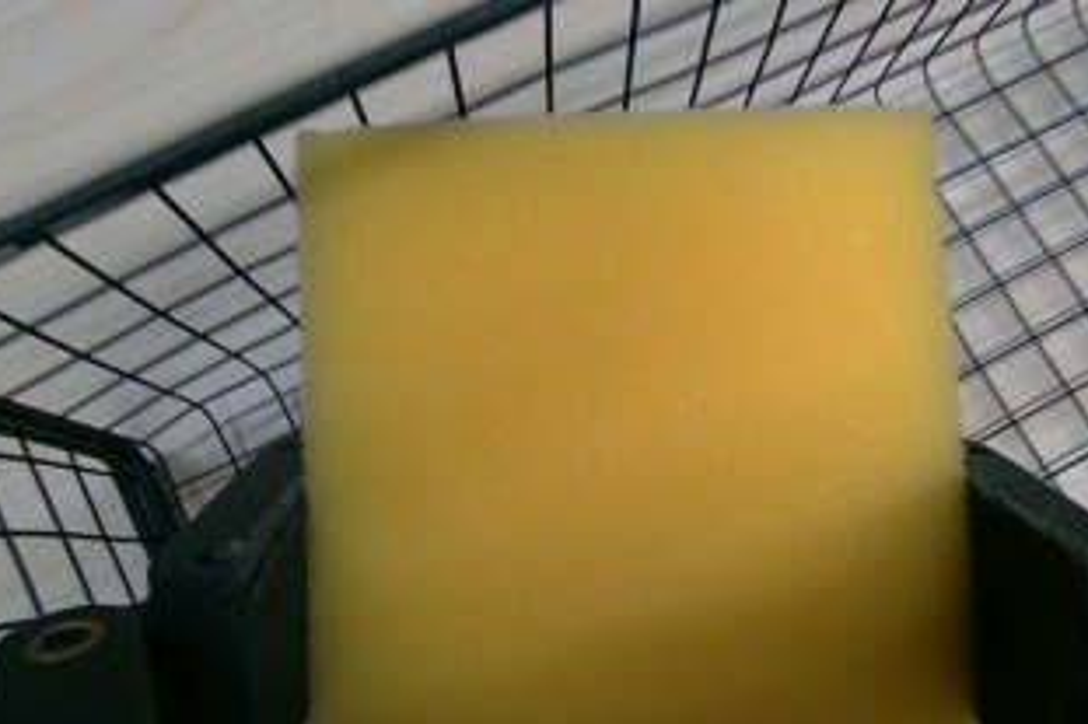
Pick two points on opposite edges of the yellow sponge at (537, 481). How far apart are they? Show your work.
Actual size ≈ 6.2 cm
Endpoints: (309, 486), (959, 472)
Size in pixels = √((959 − 309)² + (486 − 472)²) = 650 px
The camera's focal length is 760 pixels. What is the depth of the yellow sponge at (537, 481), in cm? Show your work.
Depth = focal length × actual size / size in pixels = 760 × 6.2 / 650 = 7.2 cm
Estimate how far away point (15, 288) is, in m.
0.164
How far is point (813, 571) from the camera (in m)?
0.070
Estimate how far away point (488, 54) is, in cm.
17.1
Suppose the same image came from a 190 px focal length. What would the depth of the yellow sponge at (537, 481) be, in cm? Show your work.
Depth = focal length × actual size / size in pixels = 190 × 6.2 / 650 = 1.8 cm
